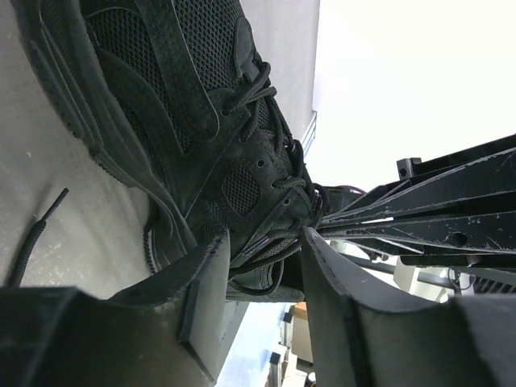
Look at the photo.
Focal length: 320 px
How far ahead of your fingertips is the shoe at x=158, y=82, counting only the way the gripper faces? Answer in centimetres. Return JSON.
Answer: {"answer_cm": 3.3}
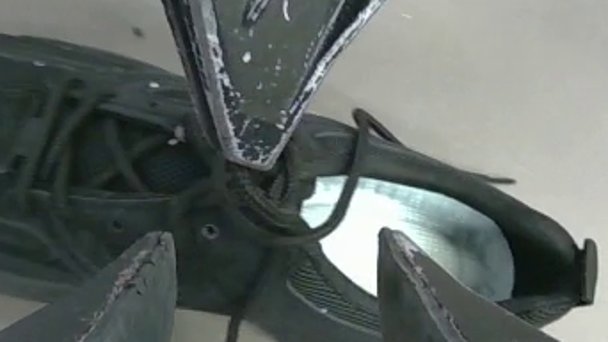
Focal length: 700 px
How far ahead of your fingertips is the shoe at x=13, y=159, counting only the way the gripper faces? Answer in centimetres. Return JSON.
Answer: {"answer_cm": 6.0}
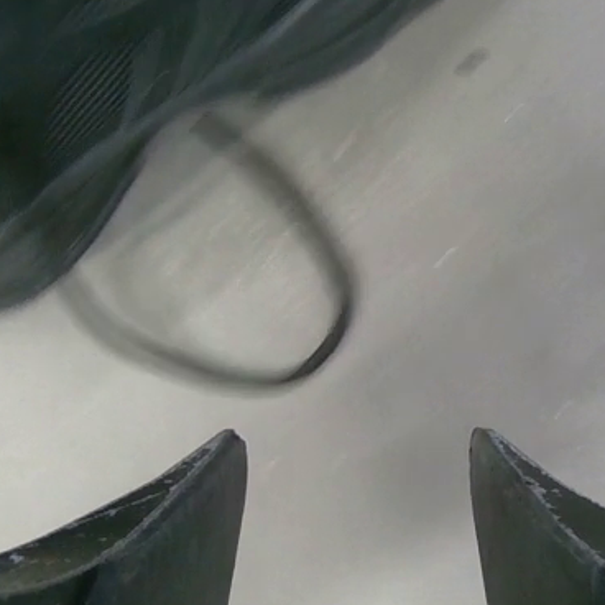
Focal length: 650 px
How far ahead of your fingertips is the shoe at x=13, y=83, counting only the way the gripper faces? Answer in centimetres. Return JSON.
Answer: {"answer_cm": 3.7}
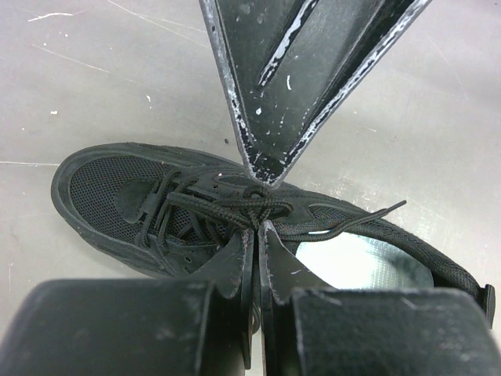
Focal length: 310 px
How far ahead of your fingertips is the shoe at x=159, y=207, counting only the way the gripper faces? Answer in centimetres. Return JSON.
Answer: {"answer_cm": 2.5}
